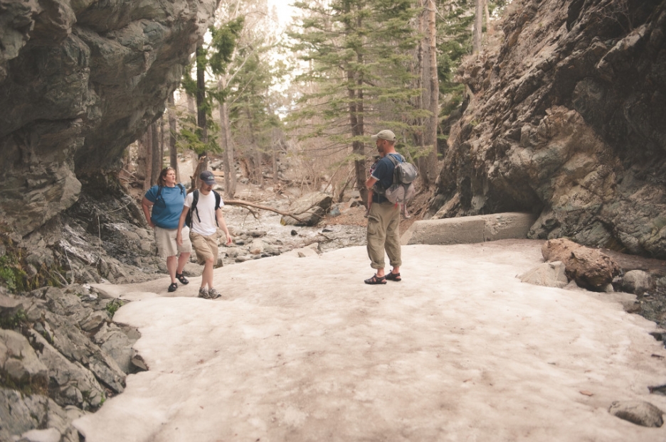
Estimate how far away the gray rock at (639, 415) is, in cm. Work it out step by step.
Edge pixels: (609, 407), (663, 419)
Real size ≈ 36.0 cm
Apparent size = √((663 - 609)² + (419 - 407)²) = 55 px
Focal length ≈ 440 px
Distance = focal length · real size / apparent size = 440 · 36.0 / 55 = 288.0 cm
